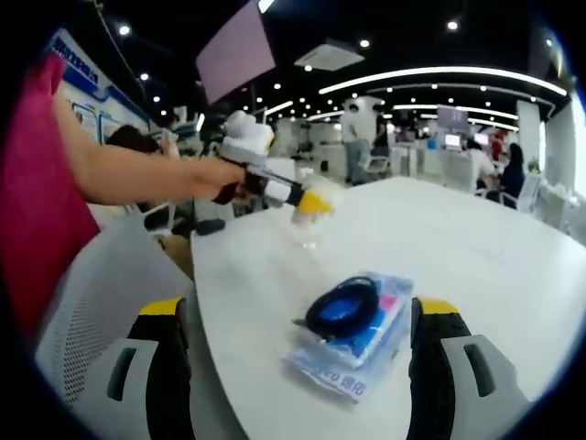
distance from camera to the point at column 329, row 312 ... 9.5 in
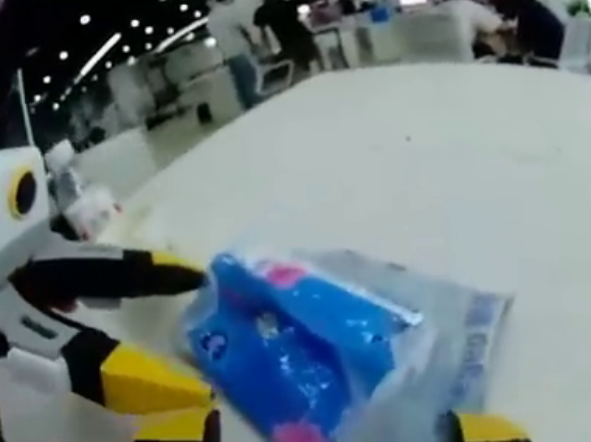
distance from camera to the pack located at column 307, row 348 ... 6.4 in
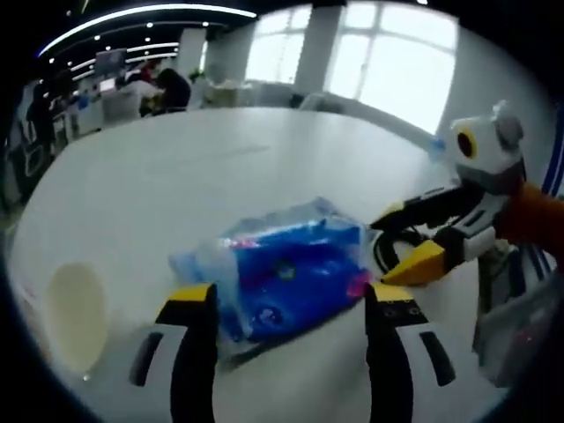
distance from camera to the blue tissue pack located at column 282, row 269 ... 5.8 in
